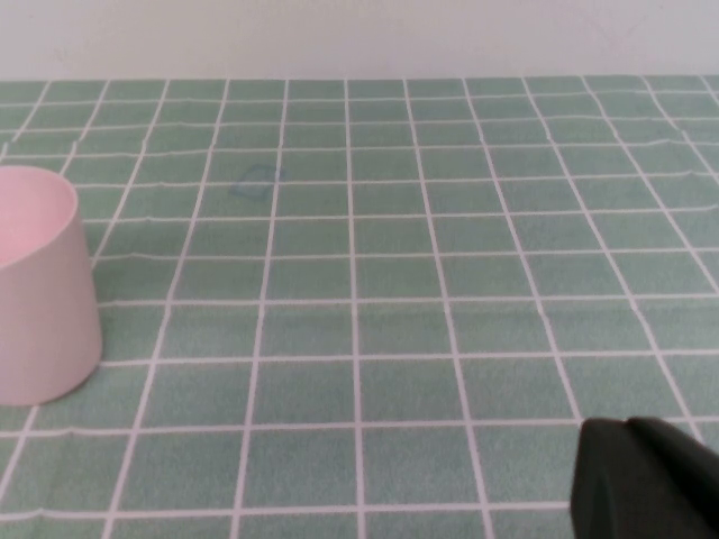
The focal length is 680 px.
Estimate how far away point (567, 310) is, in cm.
37.4
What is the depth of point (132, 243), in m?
0.420
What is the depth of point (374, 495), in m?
0.284
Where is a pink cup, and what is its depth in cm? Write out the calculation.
Pixel: (51, 336)
Edges: (51, 172), (51, 399)
Span in the image = 399 − 172 = 227 px
True span ≈ 10.4 cm
Distance = focal length × true span ÷ span in the image = 680 × 10.4 ÷ 227 = 31.2 cm
